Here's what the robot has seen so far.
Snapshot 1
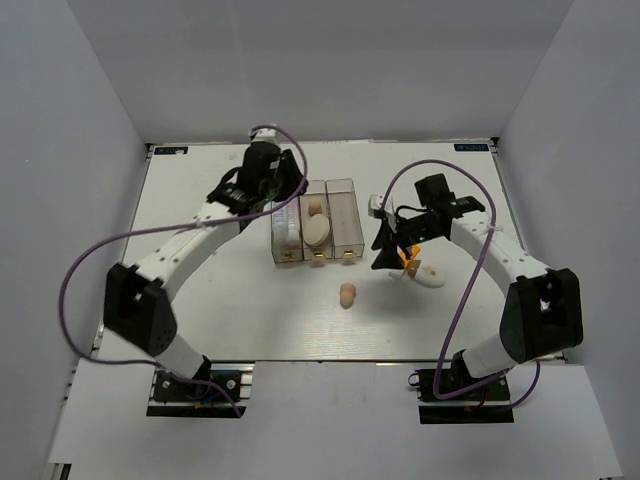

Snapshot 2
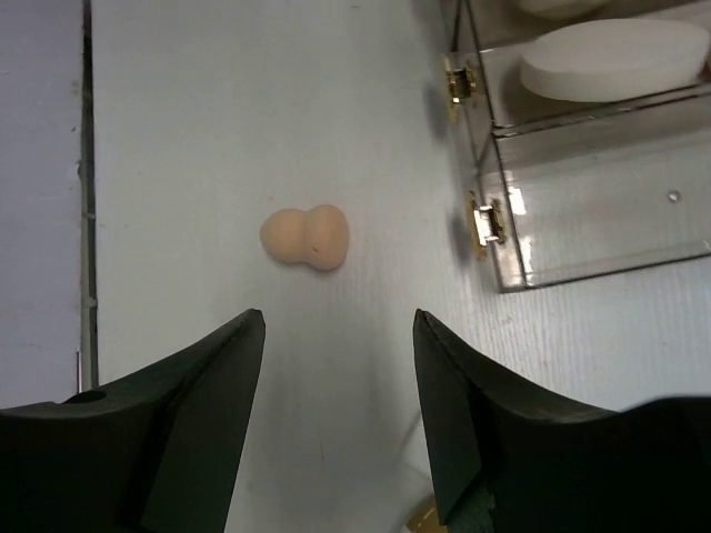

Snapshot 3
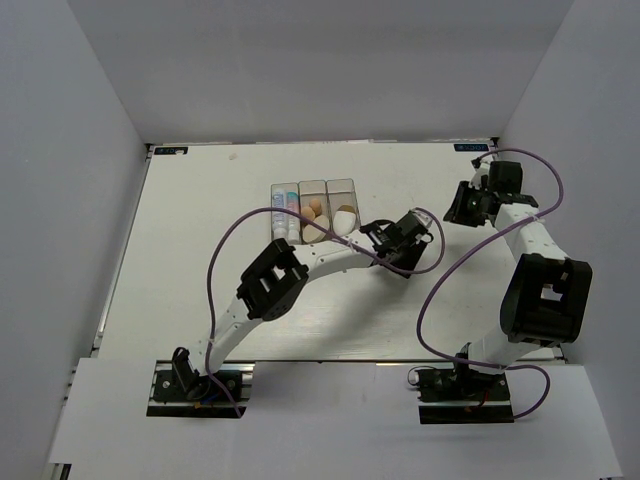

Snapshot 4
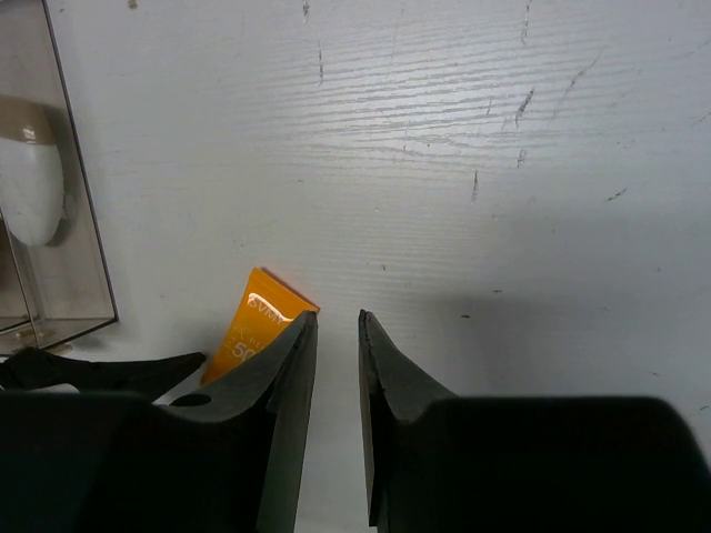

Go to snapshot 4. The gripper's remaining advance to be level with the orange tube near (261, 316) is 63 mm.
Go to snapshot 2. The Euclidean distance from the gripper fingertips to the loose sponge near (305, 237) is 111 mm.
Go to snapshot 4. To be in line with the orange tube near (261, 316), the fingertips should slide 51 mm to the left.
